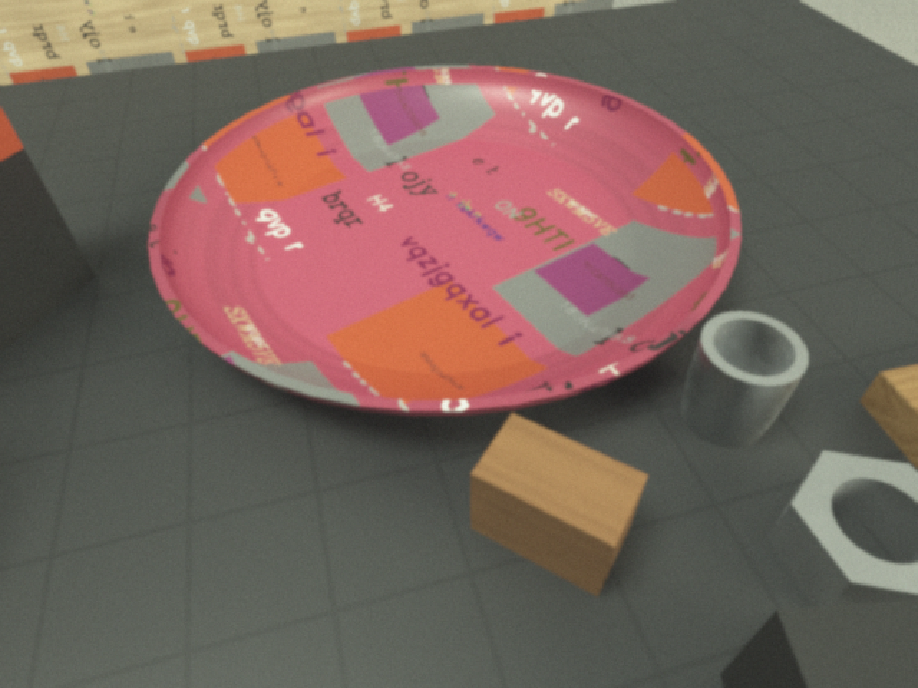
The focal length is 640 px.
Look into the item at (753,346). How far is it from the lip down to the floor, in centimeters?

3 centimetres.

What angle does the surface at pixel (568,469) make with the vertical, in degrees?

90 deg.

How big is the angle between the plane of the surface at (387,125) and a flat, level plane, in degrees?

28 deg.

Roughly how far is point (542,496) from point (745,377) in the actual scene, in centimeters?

7 centimetres.

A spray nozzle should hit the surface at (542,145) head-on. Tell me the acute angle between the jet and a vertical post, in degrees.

23 deg.

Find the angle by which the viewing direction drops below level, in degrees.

47 deg.

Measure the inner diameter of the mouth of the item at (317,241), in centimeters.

22 centimetres.

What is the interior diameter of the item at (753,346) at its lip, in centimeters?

2 centimetres.

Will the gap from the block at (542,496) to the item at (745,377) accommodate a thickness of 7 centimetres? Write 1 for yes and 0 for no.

0

